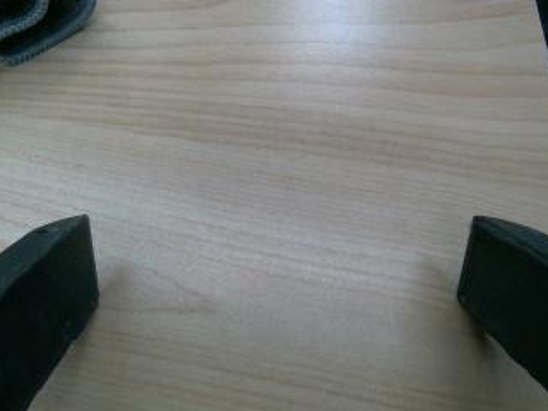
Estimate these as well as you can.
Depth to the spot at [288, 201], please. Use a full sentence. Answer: In camera coordinates, the spot at [288, 201] has a depth of 10.9 centimetres.
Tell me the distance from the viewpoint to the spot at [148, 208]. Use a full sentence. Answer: The range from the camera to the spot at [148, 208] is 10.5 centimetres.
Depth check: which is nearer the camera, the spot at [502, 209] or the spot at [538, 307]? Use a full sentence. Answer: Looking at the spot at [502, 209] and the spot at [538, 307], what sits nearer the lens is the spot at [538, 307].
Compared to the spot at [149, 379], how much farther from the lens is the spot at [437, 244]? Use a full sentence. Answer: Taking the spot at [149, 379] as the reference, the spot at [437, 244] is farther away by 2.0 centimetres.
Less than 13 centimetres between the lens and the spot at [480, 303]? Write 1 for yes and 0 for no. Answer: 1
